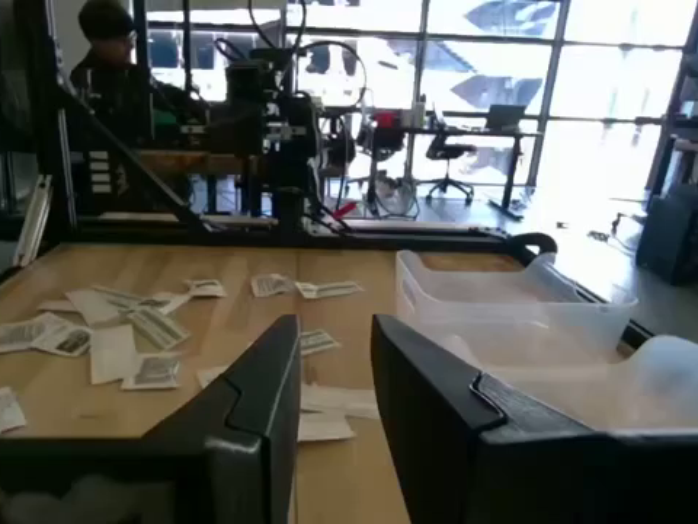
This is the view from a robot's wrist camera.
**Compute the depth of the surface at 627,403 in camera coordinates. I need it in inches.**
about 15.2 inches

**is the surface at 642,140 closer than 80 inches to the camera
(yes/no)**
no

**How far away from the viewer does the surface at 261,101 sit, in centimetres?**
about 57.2 centimetres

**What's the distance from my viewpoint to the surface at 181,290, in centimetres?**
about 57.6 centimetres

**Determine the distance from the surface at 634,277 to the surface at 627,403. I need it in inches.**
about 122.9 inches

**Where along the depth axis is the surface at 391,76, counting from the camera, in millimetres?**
about 4055 millimetres

